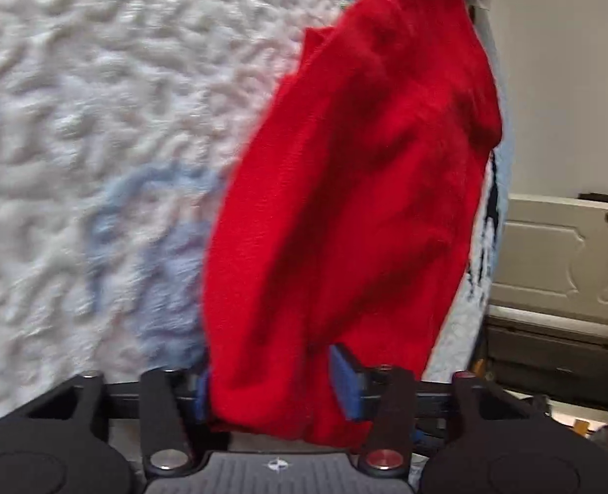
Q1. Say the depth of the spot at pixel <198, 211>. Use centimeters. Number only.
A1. 14

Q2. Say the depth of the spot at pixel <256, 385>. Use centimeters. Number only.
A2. 14

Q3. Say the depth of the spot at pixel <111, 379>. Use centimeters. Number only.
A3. 12

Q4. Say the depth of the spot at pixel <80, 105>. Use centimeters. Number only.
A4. 10

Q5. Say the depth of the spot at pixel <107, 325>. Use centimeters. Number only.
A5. 12

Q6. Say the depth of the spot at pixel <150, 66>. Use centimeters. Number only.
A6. 12

